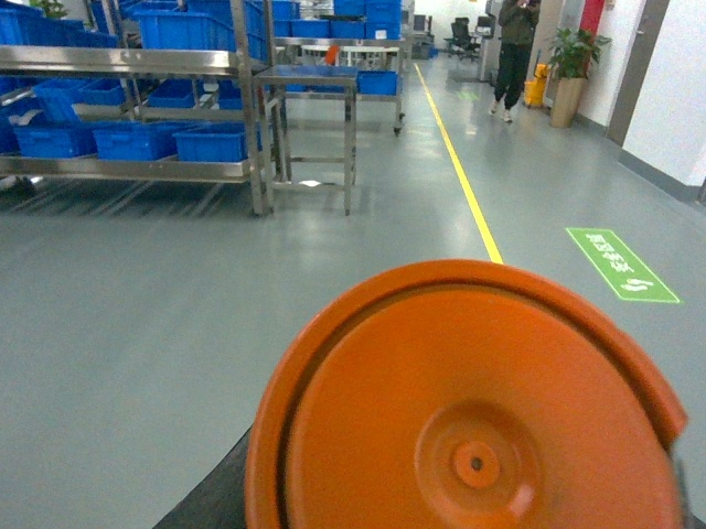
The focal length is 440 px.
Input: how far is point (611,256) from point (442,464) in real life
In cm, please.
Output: 260.7 cm or so.
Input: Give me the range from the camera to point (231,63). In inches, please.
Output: 82.9 in from the camera.
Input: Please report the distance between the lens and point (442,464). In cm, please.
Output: 7.6 cm from the camera.
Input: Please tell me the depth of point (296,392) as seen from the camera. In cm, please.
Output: 7.9 cm.
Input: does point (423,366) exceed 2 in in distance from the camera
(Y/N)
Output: Y
